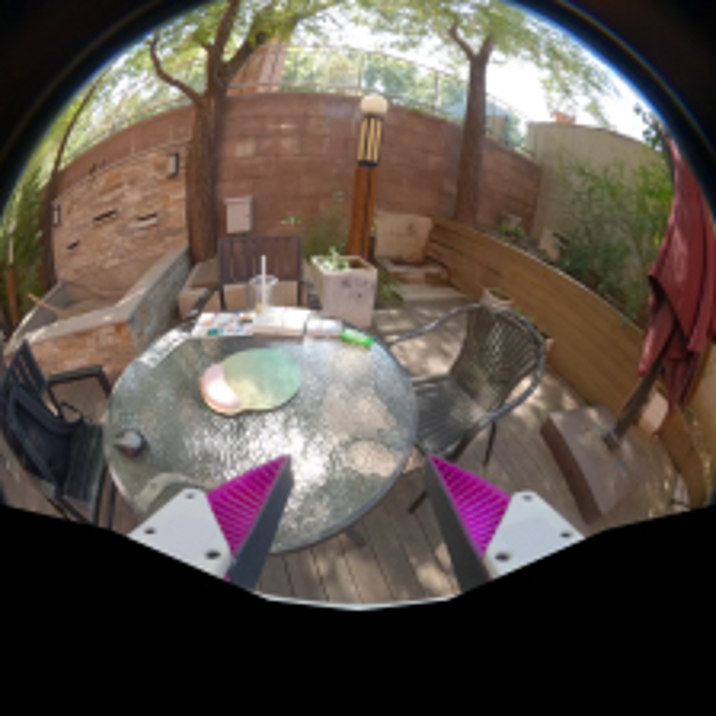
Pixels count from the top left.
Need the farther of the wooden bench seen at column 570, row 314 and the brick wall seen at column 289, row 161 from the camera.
The brick wall
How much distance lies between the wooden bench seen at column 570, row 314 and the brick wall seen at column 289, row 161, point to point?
3.53 m
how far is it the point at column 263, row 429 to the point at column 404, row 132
4.03 m
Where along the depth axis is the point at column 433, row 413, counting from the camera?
1.09 m
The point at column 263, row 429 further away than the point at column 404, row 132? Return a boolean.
False
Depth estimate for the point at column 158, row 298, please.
1.91 m
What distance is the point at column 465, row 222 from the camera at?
3.18 m
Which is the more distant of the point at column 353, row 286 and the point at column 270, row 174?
The point at column 270, row 174
